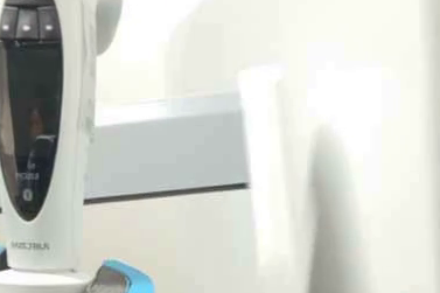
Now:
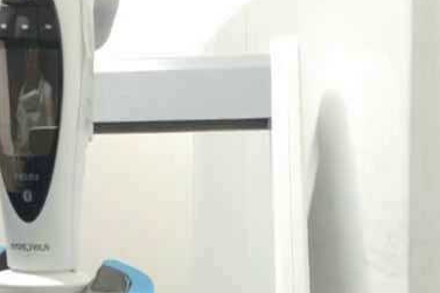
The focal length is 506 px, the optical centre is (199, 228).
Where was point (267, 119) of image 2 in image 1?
[245, 182]
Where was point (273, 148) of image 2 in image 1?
[257, 225]
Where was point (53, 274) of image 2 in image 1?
moved
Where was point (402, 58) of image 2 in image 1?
[419, 104]
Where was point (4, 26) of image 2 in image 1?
moved
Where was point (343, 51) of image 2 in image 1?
[338, 79]
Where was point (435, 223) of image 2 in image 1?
out of view
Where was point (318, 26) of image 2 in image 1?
[303, 37]
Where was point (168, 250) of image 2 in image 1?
[165, 235]
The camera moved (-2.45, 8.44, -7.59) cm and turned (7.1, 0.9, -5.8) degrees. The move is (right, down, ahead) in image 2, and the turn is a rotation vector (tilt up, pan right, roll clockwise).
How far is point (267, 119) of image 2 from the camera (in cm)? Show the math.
Match in image 1: (245, 182)
Lens distortion: small
Corrected for the turn = (245, 182) rotated by (-7.1, -0.9, 5.8) degrees = (238, 249)
Shift in y = 249 - 119 = 130 px
Pixels from centre = 249 - 228 = 21 px
Depth = (focal length * move down - pixels from centre * move ahead) / shift = (506 * 8.44 - 21 * (-7.59)) / 130 = (4270.64 - (-159.39)) / 130 = 4430.03 / 130 = 34.1 cm
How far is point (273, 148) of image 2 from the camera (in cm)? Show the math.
Match in image 1: (257, 225)
Lens distortion: small
Corrected for the turn = (257, 225) rotated by (-7.1, -0.9, 5.8) degrees = (246, 293)
Shift in y = 293 - 148 = 145 px
Pixels from centre = 293 - 228 = 65 px
Depth = (focal length * move down - pixels from centre * move ahead) / shift = (506 * 8.44 - 65 * (-7.59)) / 145 = (4270.64 - (-493.35)) / 145 = 4763.99 / 145 = 32.9 cm
